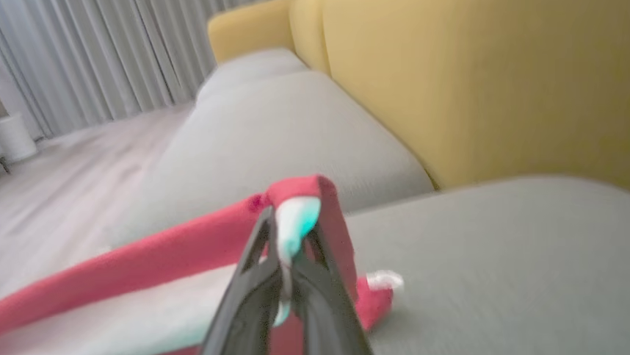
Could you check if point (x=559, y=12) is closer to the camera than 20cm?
Nope

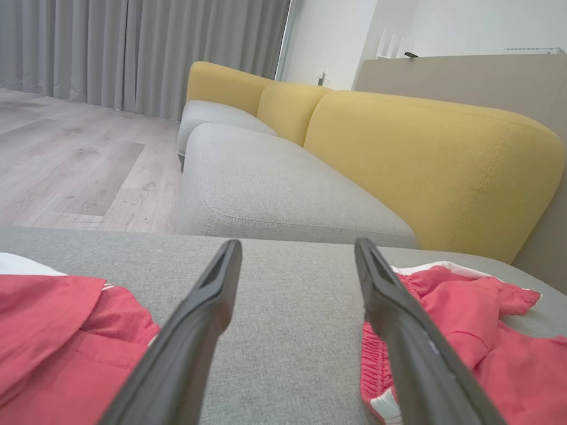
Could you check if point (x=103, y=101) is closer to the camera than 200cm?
Nope

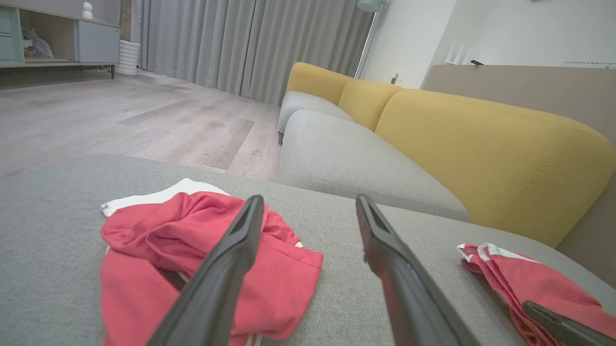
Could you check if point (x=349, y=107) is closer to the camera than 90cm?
Nope

